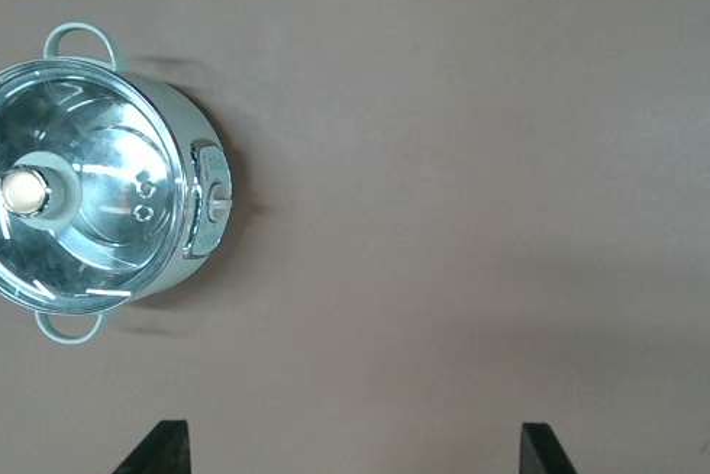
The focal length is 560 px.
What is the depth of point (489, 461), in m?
0.673
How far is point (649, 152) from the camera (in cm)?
62.2
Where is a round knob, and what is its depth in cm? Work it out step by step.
Position in the image: (22, 187)
Edges: (2, 192), (49, 192)
Apparent size = 49 - 2 = 47 px
Actual size ≈ 4.0 cm
Depth = focal length · actual size / apparent size = 560 · 4.0 / 47 = 47.7 cm
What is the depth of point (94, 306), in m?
0.533
